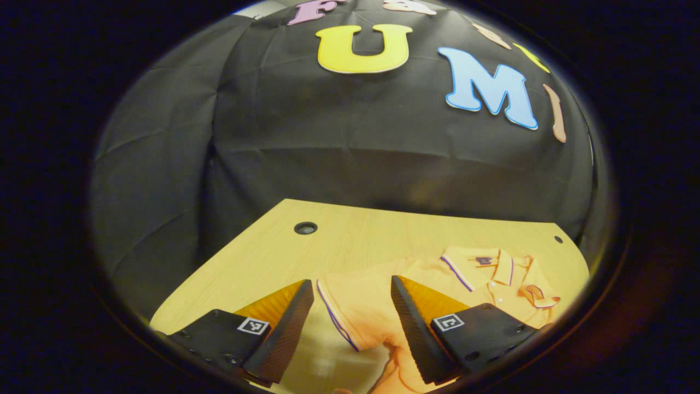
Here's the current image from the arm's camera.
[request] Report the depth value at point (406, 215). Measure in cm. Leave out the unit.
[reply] 46.2
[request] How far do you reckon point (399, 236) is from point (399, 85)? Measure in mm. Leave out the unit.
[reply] 497
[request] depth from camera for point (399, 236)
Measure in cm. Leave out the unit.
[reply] 37.3
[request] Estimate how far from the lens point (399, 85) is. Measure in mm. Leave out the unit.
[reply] 412
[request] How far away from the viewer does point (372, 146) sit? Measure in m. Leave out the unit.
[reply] 0.494
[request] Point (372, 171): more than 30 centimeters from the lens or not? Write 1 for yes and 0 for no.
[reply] 1
